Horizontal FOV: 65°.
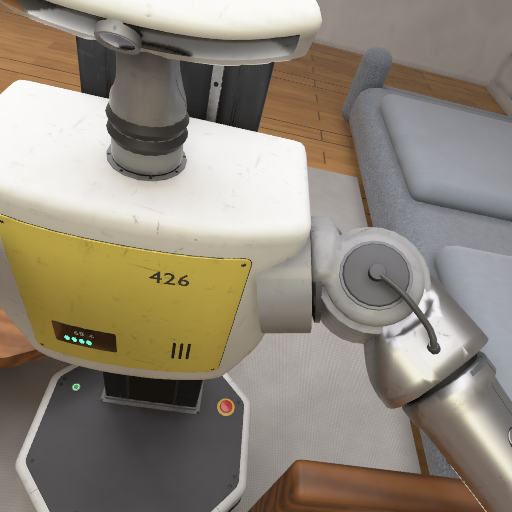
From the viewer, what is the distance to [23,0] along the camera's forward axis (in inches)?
8.05

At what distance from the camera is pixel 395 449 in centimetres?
136.5

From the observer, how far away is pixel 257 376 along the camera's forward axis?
1.436m

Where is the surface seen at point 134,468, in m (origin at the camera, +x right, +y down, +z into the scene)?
(-0.283, 0.495, 0.934)

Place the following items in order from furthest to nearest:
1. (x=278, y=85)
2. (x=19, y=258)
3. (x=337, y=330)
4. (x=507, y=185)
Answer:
1. (x=278, y=85)
2. (x=507, y=185)
3. (x=337, y=330)
4. (x=19, y=258)

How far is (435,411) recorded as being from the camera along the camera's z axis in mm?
343

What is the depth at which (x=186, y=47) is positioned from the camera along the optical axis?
219 mm

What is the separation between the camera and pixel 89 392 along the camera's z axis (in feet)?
3.365

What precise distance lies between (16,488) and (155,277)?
1084 millimetres

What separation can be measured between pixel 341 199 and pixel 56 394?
1.745 meters

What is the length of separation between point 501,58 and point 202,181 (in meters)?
4.896

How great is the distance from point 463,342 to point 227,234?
225mm

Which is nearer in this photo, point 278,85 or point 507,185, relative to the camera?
point 507,185

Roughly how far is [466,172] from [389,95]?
74.0cm

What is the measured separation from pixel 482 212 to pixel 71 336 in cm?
185.2

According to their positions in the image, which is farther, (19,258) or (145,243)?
(19,258)

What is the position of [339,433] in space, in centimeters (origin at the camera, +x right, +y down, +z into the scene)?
(28.3, 60.2, 136.0)

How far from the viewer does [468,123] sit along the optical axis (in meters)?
2.278

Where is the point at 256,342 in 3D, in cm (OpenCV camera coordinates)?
(0.1, 10.3, 47.6)

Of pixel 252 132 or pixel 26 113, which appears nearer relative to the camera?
pixel 26 113

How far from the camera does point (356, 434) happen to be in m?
1.371

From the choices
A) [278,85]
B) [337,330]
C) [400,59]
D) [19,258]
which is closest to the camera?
[19,258]

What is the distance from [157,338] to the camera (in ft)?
1.409
